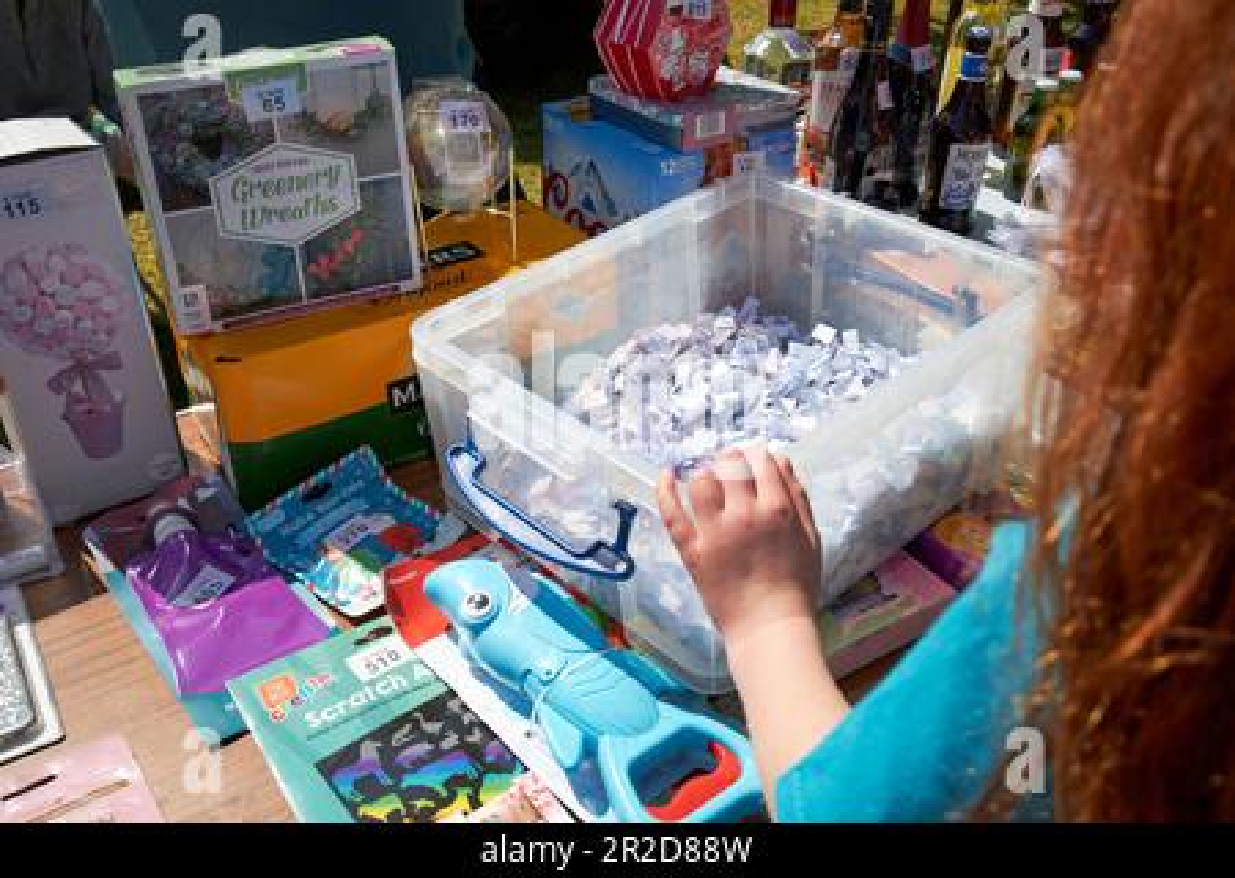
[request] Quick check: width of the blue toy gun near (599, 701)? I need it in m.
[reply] 0.09
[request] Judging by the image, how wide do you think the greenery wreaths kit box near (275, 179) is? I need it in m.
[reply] 0.28
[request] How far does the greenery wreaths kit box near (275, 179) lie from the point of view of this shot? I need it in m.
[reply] 1.35
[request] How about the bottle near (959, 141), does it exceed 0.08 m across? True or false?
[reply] false
